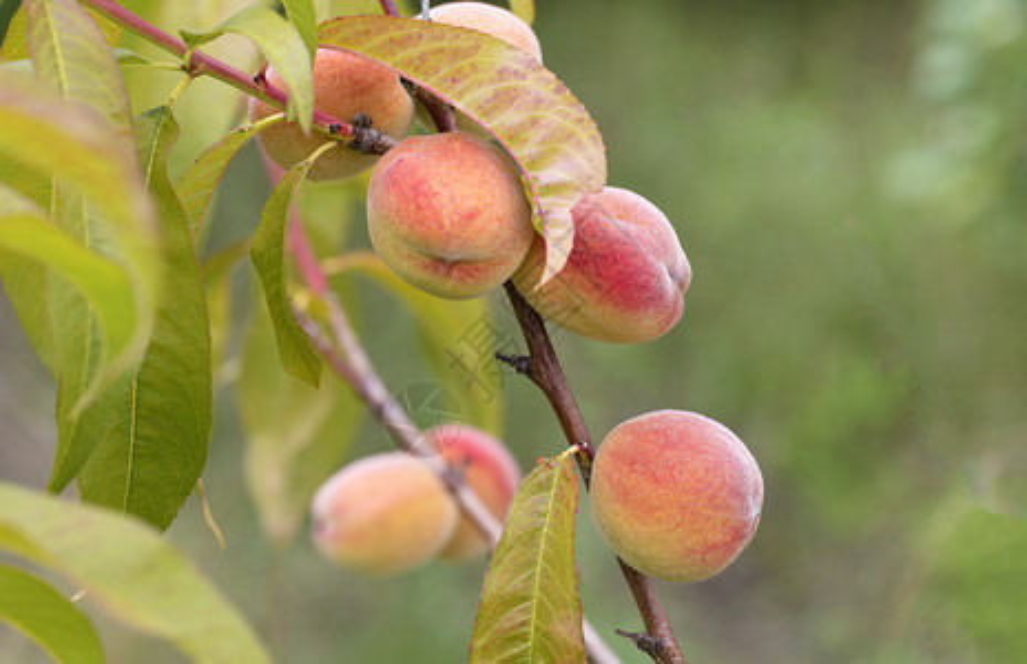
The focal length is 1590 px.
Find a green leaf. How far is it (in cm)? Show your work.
Position in the image: (164, 377)
Opposite edges: (147, 519), (169, 111)
Size in pixels = √((169 − 147)² + (519 − 111)²) = 409 px
Actual size ≈ 12.7 cm
Depth = focal length × actual size / size in pixels = 1590 × 12.7 / 409 = 49.4 cm
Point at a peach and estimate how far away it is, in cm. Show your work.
Position in the image: (611, 271)
Opposite edges: (530, 302), (680, 244)
Size in pixels = √((680 − 530)² + (302 − 244)²) = 161 px
Actual size ≈ 5.4 cm
Depth = focal length × actual size / size in pixels = 1590 × 5.4 / 161 = 53.3 cm
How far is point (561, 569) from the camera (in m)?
0.511
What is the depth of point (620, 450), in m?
0.536
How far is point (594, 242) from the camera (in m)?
0.532
